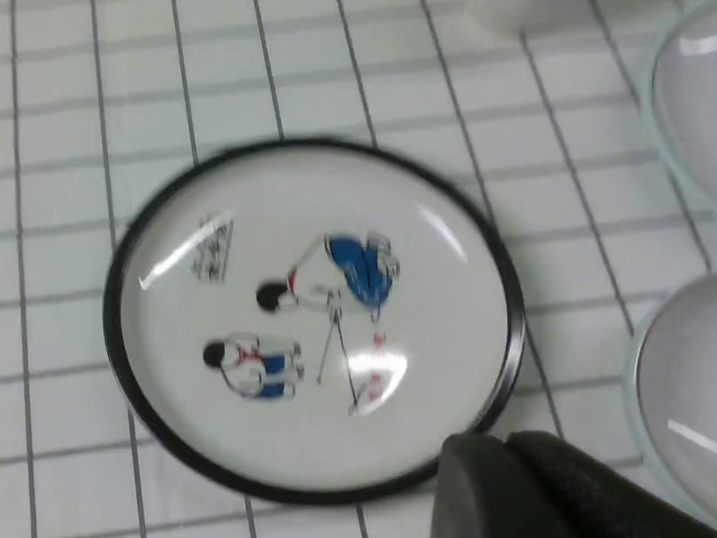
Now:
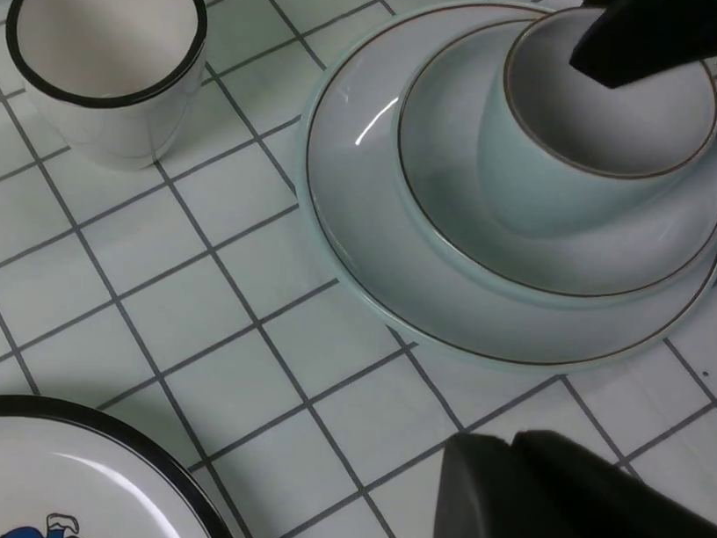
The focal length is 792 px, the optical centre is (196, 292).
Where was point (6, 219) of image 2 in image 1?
[388, 41]
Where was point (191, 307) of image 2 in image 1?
[518, 141]
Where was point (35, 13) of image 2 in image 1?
out of view
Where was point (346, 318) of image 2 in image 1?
[648, 187]
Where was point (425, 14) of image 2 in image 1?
out of view
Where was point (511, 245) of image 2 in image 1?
out of view
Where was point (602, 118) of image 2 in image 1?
out of view
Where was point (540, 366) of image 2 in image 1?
out of view
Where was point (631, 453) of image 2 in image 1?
out of view
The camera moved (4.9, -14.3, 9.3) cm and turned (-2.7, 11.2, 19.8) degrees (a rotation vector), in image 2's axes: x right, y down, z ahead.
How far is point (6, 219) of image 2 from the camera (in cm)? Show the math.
Match in image 1: (388, 41)
Lens distortion: small
Corrected for the turn = (388, 41) rotated by (2.7, -11.2, -19.8) degrees = (133, -20)
Parallax in y = -20 - 219 = -239 px
Pixels from centre = -20 - 292 = -312 px
Depth = (focal length * move down - pixels from centre * move ahead) / parallax = (792 * (-14.3) - (-312) * 9.3) / (-239) = (-11325.6 - (-2901.6)) / (-239) = -8424 / (-239) = 35.2 cm
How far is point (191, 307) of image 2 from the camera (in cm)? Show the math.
Match in image 1: (518, 141)
Lens distortion: small
Corrected for the turn = (518, 141) rotated by (2.7, -11.2, -19.8) degrees = (282, 40)
Parallax in y = 40 - 307 = -267 px
Pixels from centre = 40 - 292 = -252 px
Depth = (focal length * move down - pixels from centre * move ahead) / parallax = (792 * (-14.3) - (-252) * 9.3) / (-267) = (-11325.6 - (-2343.6)) / (-267) = -8982 / (-267) = 33.6 cm
